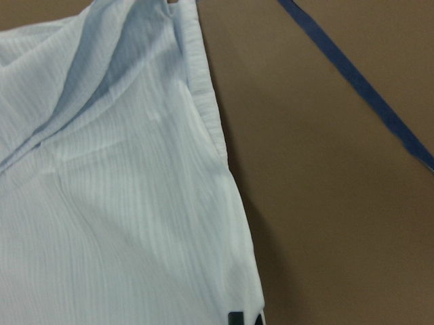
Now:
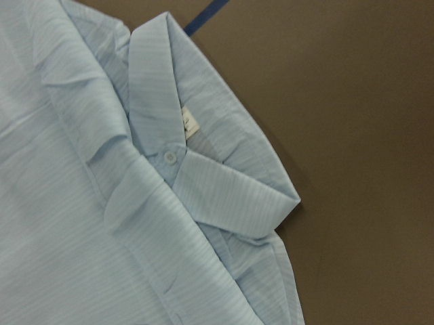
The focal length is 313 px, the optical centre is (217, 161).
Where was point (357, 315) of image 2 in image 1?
out of view
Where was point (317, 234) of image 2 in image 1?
out of view
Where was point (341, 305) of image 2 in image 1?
out of view
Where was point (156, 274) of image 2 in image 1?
out of view
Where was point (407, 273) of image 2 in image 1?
out of view
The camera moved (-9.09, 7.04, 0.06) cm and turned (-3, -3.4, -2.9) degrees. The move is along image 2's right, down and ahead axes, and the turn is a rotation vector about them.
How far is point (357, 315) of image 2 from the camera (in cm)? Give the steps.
In image 1: out of view, so can't triangulate
Estimated depth ≈ 24.8 cm
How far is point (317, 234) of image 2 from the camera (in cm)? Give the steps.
In image 1: out of view, so can't triangulate
Estimated depth ≈ 25.4 cm
